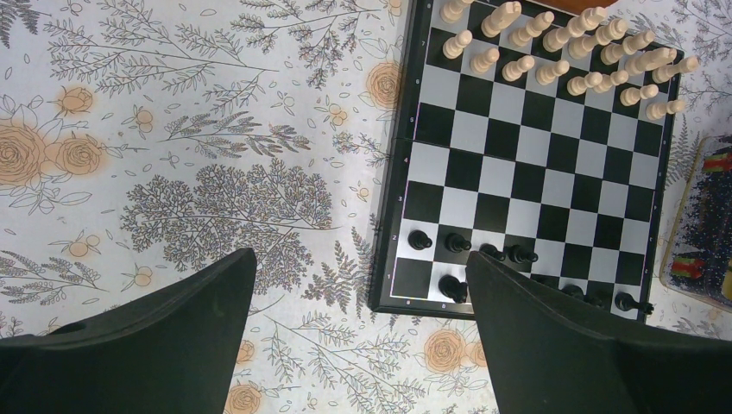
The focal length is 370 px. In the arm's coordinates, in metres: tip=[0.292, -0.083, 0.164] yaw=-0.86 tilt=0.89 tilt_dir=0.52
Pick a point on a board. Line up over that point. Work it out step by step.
Board: at (526, 167)
Where the gripper would land: (319, 233)
Gap right in the image: about 0.180 m
Gap up in the image: about 0.057 m
Image right, in the arm's axes = (cos(yaw), sin(yaw)) = (cos(-0.86), sin(-0.86)) = (0.652, -0.758)
Image up, in the arm's axes = (-sin(yaw), cos(yaw)) = (0.758, 0.652)
Move = gap right * image right + gap up * image up = 0.180 * (0.652, -0.758) + 0.057 * (0.758, 0.652) = (0.161, -0.099) m
Goal = tip + move = (0.292, -0.083) + (0.161, -0.099) = (0.453, -0.182) m
Length of the move = sqrt(0.161^2 + (-0.099)^2) = 0.189 m
Lined up before the move (within 0.02 m)? 0.189 >= 0.02, so no
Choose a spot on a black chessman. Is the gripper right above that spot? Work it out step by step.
Black chessman: at (626, 304)
Where the gripper would land: (319, 233)
Gap right in the image: about 0.284 m
Gap up in the image: about -0.067 m
Image right, in the arm's axes = (cos(yaw), sin(yaw)) = (cos(-0.86), sin(-0.86)) = (0.652, -0.758)
Image up, in the arm's axes = (-sin(yaw), cos(yaw)) = (0.758, 0.652)
Move = gap right * image right + gap up * image up = 0.284 * (0.652, -0.758) + (-0.067) * (0.758, 0.652) = (0.134, -0.259) m
Goal = tip + move = (0.292, -0.083) + (0.134, -0.259) = (0.426, -0.342) m
Length of the move = sqrt(0.134^2 + (-0.259)^2) = 0.292 m
Lined up (within 0.02 m)? 0.292 >= 0.02, so no
